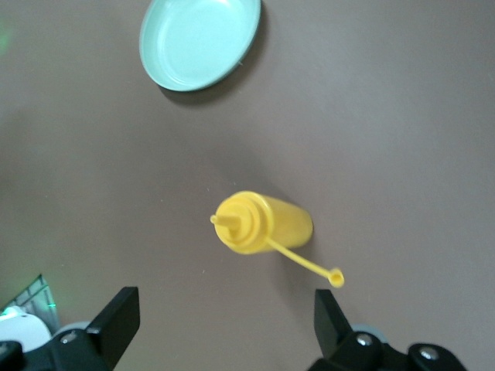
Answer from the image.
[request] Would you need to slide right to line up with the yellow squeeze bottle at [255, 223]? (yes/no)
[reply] yes
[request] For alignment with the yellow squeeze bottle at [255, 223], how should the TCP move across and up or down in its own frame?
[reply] To line the gripper up with the yellow squeeze bottle at [255, 223] in its own frame, it should move 16 millimetres to the right and 28 millimetres up.
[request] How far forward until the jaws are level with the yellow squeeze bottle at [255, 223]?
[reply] Counting only the direction the gripper points, the yellow squeeze bottle at [255, 223] is ahead of the jaw tips by 53 millimetres.
